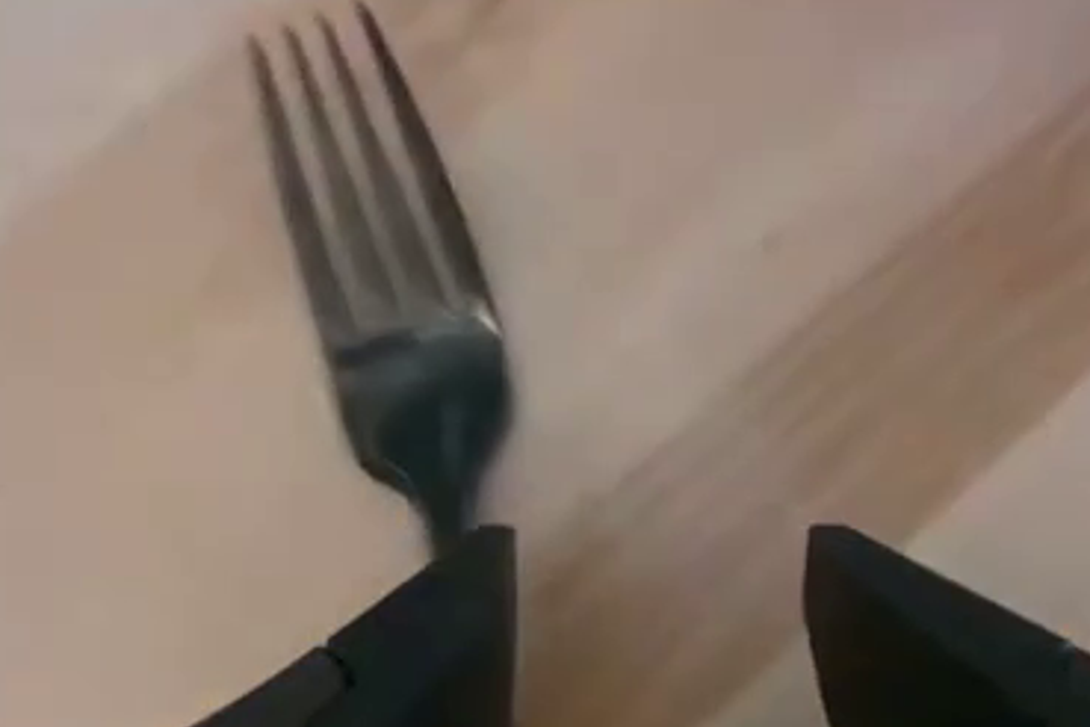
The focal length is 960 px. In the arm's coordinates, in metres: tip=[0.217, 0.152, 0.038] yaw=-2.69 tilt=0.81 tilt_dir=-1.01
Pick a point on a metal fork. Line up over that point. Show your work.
Metal fork: pixel (382, 255)
Spot straight below the gripper: (673, 616)
Error right in the image: about -0.043 m
Error up in the image: about 0.054 m
Image right, in the arm's axes = (cos(yaw), sin(yaw)) = (cos(-2.69), sin(-2.69)) = (-0.900, -0.436)
Image up, in the arm's axes = (-sin(yaw), cos(yaw)) = (0.436, -0.900)
Move = error right * image right + error up * image up = -0.043 * (-0.900, -0.436) + 0.054 * (0.436, -0.900) = (0.062, -0.030) m
New position = tip + move = (0.217, 0.152) + (0.062, -0.030) = (0.279, 0.122) m
Distance to move = sqrt(0.062^2 + (-0.030)^2) = 0.069 m
Lined up before the move (within 0.02 m)? 0.069 >= 0.02, so no
